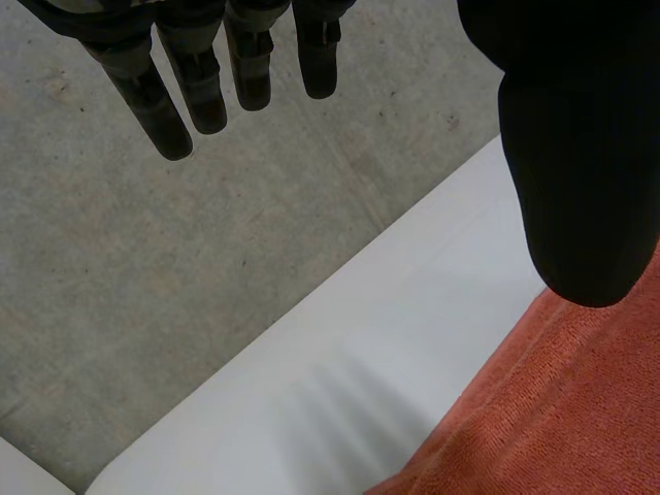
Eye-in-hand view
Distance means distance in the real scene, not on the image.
Measure the straight-line distance from the spot at pixel (528, 276) to the spot at pixel (157, 56). Round it.
Answer:
50 centimetres
What's the camera depth reading for the spot at pixel (260, 443)? Round it.
Answer:
39 centimetres
Of the spot at pixel (157, 56) and the spot at pixel (400, 210), is the latter farther from the camera? Yes or no?
Answer:
yes
Where along the depth axis is the spot at pixel (444, 273), counting from the camera? Round it.
Answer:
44 centimetres
From where the camera stands, is the spot at pixel (281, 146) or the spot at pixel (528, 276) closer?
Answer:
the spot at pixel (528, 276)
For this image, determine the depth of the spot at pixel (612, 317). Round it.
Answer:
27 centimetres
how far is it the spot at pixel (612, 317) to the spot at pixel (400, 210)
Round it.
Answer:
42 centimetres
How far is the spot at pixel (281, 146) away from the spot at pixel (260, 443)? Round it.
Answer:
39 centimetres
